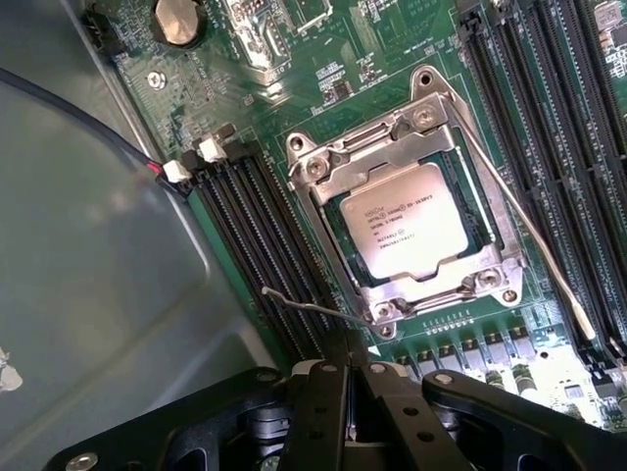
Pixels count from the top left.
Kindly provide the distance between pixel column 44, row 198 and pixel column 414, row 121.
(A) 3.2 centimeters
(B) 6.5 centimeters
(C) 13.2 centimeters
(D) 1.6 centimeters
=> (C)
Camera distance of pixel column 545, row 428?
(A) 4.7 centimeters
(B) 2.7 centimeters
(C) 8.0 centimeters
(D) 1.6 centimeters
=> (C)
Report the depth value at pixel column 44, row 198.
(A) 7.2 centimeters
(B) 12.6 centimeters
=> (B)
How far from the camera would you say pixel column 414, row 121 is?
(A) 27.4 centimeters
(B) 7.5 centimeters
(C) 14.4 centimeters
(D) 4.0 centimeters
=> (C)
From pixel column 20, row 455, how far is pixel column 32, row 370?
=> 2.1 centimeters.
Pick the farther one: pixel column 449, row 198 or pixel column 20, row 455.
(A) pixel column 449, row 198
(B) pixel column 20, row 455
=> (A)
